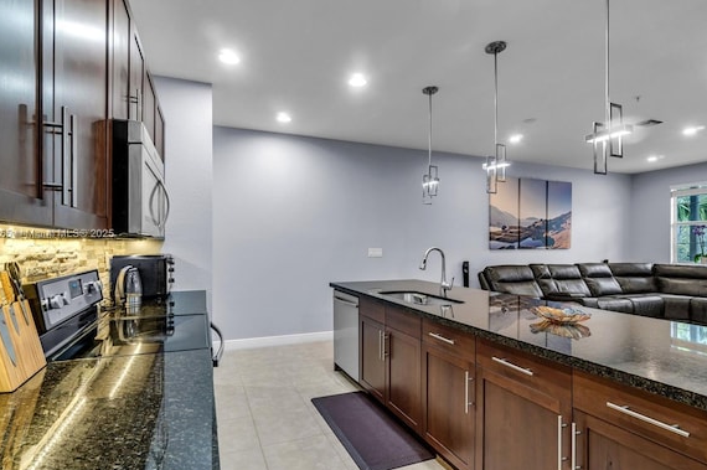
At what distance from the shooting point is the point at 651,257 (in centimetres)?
729

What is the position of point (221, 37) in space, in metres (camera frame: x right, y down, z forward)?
(-0.94, -1.40, 2.69)

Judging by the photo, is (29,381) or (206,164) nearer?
(29,381)

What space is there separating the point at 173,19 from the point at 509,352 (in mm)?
2794

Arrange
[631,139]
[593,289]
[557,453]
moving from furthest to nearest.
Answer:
[593,289], [631,139], [557,453]

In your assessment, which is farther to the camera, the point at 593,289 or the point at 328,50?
the point at 593,289

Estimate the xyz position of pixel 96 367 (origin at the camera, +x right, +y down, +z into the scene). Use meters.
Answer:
(-0.88, 0.46, 1.30)

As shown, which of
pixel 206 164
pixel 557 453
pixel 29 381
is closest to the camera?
pixel 29 381

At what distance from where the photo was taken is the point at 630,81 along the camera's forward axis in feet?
10.9

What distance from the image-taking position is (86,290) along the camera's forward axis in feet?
6.24

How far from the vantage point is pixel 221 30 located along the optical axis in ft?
8.50

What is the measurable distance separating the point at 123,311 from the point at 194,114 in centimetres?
189

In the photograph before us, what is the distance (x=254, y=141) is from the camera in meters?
4.85

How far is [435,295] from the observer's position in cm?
304

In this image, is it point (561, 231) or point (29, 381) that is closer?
point (29, 381)

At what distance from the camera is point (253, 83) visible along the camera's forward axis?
344 cm

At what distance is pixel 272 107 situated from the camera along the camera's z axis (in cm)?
403

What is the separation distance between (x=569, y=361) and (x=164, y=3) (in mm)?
2842

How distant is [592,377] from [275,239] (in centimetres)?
408

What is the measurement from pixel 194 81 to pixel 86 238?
191cm

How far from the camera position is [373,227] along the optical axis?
18.3ft

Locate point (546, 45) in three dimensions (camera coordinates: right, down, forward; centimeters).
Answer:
(140, -138, 276)

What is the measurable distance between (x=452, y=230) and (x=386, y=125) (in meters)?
2.26
